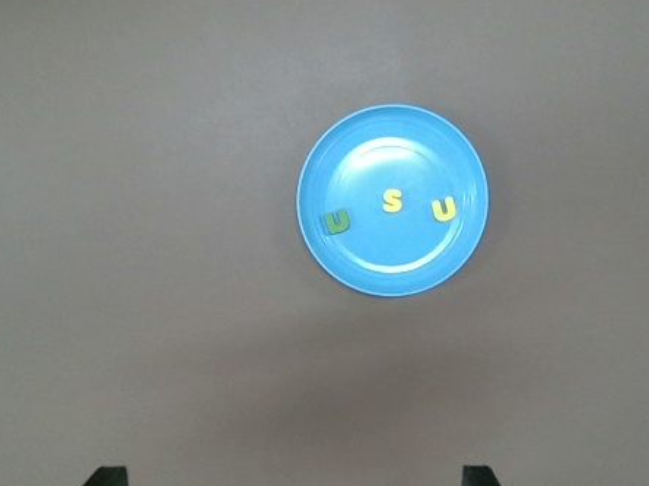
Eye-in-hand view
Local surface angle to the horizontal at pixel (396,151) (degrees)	3°
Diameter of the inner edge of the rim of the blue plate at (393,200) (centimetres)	18.5 cm
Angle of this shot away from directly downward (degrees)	5°
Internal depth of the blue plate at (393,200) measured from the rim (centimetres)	1.7 cm
